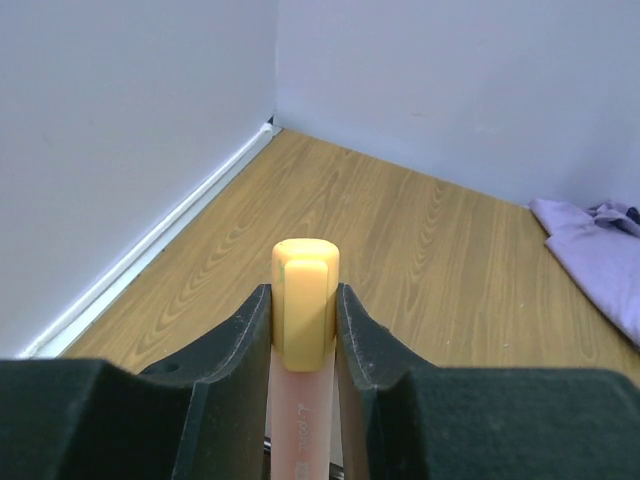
1. Range to the spot at pixel column 575, row 50? Roughly is fine.
518 mm.
2. Which one is more in the foreground, the spot at pixel column 37, row 119 or the spot at pixel column 328, row 402?
The spot at pixel column 328, row 402.
3. Which one is more in the foreground, the spot at pixel column 311, row 252 or the spot at pixel column 198, row 101?
The spot at pixel column 311, row 252.
